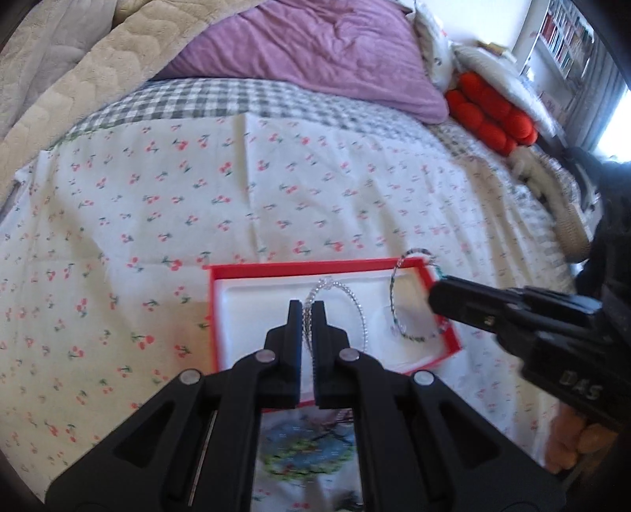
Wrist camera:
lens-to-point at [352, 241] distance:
0.25 meters.
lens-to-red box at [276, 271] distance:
0.16 meters.
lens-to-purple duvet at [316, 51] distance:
0.41 meters.
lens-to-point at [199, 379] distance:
0.06 meters.
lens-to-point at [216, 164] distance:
0.25 meters.
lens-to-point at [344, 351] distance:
0.08 meters.
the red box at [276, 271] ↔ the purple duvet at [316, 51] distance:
0.52 meters.
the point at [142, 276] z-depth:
0.17 meters.
